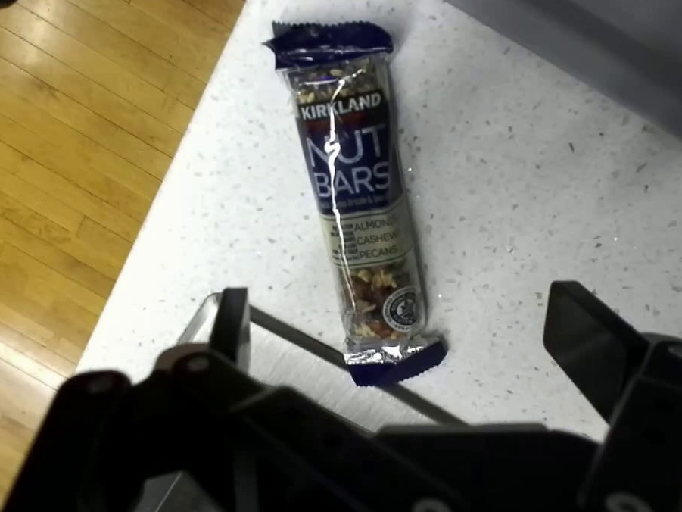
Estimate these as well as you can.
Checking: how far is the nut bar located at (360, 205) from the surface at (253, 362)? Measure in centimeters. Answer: 10.6 cm
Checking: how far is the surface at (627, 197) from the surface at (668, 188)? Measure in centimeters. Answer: 1.4 cm
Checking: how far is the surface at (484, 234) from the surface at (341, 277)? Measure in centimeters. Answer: 6.3 cm
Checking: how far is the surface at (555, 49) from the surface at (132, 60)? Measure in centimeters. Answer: 108.8 cm
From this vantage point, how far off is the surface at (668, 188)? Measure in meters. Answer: 0.224 m
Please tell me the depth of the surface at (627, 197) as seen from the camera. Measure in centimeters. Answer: 22.7 cm
